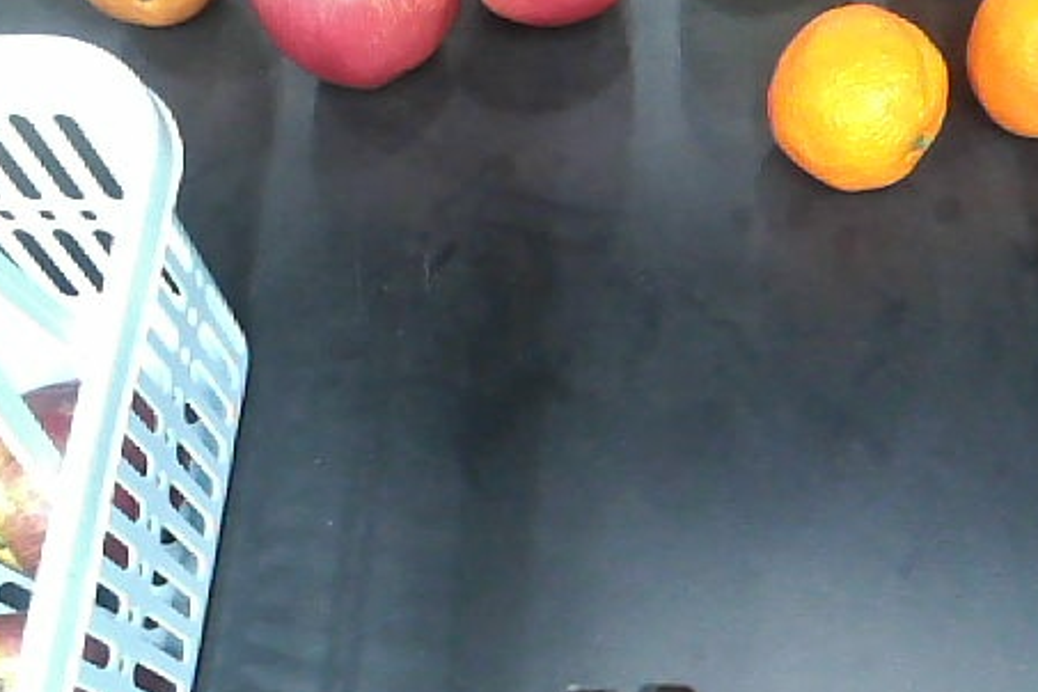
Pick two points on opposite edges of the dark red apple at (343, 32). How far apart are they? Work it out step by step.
True span: about 7.7 cm
Edge pixels: (269, 32), (447, 32)
Apparent span = 447 - 269 = 178 px
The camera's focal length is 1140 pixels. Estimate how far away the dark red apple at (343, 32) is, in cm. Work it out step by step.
Depth = focal length * true span / apparent span = 1140 * 7.7 / 178 = 49.3 cm
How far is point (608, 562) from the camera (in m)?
0.452
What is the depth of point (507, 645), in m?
0.441
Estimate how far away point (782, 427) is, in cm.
46.9
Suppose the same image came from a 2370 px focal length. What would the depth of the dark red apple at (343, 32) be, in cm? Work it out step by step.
Depth = focal length * true span / apparent span = 2370 * 7.7 / 178 = 102.5 cm
